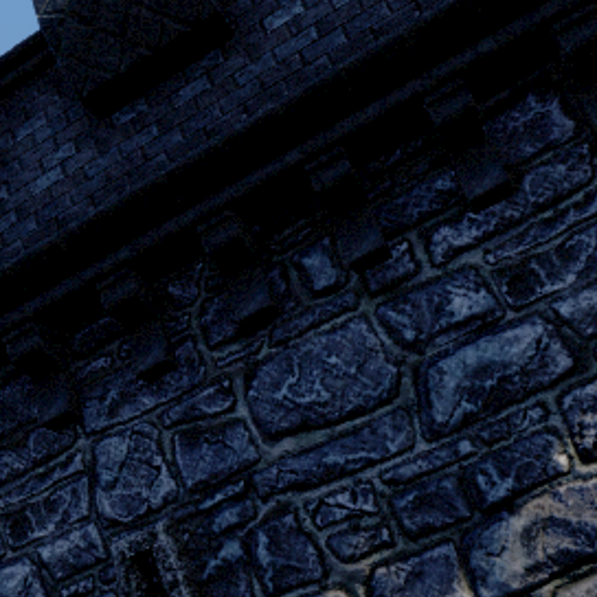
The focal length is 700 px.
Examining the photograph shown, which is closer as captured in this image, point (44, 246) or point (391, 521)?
point (391, 521)

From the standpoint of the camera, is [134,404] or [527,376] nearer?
[527,376]

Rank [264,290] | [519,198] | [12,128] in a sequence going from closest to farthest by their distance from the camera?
[519,198] < [264,290] < [12,128]

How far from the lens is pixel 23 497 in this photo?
6193 mm

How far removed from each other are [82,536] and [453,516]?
10.4ft

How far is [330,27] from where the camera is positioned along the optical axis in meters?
5.96

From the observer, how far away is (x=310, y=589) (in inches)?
193

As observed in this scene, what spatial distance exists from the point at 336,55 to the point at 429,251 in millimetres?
1630

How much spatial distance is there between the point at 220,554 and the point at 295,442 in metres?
1.06

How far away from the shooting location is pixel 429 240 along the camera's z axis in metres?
5.55

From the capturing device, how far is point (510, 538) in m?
4.51

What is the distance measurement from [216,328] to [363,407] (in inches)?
58.8

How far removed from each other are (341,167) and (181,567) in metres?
3.31

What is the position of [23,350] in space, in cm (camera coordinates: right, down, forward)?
(-233, 50, 626)

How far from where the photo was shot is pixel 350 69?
5.71 m

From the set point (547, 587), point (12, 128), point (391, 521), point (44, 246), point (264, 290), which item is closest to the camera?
point (547, 587)

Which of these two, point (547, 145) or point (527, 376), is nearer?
point (527, 376)

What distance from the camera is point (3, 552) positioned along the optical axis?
6.08m

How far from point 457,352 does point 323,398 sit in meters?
1.09

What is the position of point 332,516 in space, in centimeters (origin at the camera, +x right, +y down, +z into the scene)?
(25, 165, 505)

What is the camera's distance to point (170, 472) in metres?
5.71

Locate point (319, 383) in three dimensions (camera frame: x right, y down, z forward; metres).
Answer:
(0.17, 0.69, 5.48)

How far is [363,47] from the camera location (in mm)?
5779
